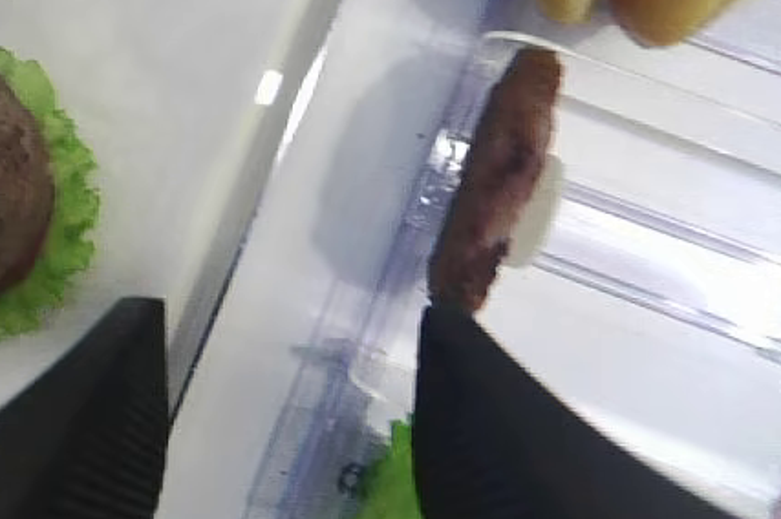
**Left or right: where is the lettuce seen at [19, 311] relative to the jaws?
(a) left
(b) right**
a

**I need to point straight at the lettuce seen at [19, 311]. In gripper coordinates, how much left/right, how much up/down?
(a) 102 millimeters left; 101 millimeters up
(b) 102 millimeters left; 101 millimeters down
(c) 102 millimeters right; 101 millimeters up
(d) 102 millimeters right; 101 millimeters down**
b

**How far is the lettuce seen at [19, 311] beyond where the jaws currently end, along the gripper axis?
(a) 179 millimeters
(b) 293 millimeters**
a

